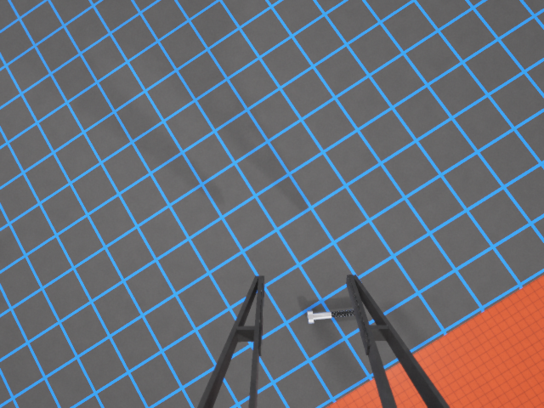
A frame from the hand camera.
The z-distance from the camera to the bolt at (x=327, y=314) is 0.15 meters.
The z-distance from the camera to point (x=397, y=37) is 0.16 meters.
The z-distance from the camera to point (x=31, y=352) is 0.16 meters.
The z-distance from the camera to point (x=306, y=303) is 0.15 meters.
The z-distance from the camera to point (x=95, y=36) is 0.17 meters.
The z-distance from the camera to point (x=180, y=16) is 0.17 meters.
